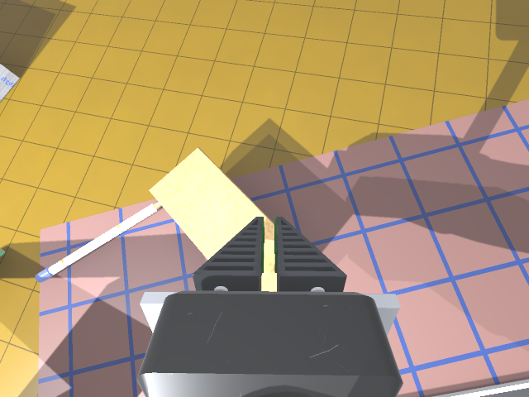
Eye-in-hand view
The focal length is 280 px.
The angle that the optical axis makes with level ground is 72 degrees.
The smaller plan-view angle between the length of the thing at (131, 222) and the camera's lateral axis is 32 degrees.
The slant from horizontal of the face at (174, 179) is 0 degrees.
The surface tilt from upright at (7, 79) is 0 degrees.
